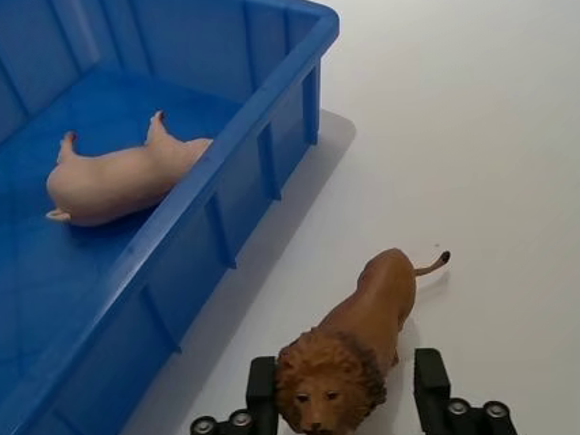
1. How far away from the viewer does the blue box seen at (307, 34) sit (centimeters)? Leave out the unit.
25.6
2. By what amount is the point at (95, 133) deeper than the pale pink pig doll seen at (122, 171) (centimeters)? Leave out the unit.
6.2
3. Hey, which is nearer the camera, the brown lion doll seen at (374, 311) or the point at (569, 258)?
brown lion doll seen at (374, 311)
